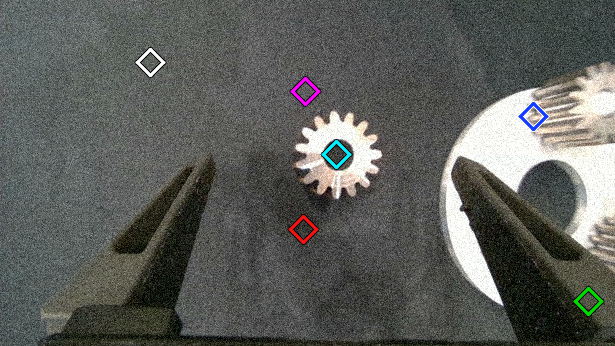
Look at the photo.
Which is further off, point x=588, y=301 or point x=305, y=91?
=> Of point x=588, y=301 and point x=305, y=91, the one with the larger depth is point x=305, y=91.
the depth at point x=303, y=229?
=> The range from the camera to point x=303, y=229 is 176 millimetres.
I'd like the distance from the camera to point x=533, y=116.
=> From where the picture was taken, point x=533, y=116 is about 184 millimetres away.
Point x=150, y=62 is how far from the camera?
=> From the look of it, point x=150, y=62 is 164 millimetres from the camera.
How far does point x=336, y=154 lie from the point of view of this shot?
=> Along the camera's viewing axis, point x=336, y=154 is 177 millimetres out.
